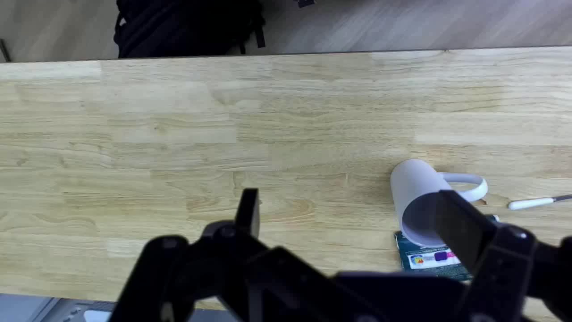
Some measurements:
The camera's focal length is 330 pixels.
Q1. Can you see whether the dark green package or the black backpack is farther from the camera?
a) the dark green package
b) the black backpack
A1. b)

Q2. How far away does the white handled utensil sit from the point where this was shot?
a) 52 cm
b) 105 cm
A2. a)

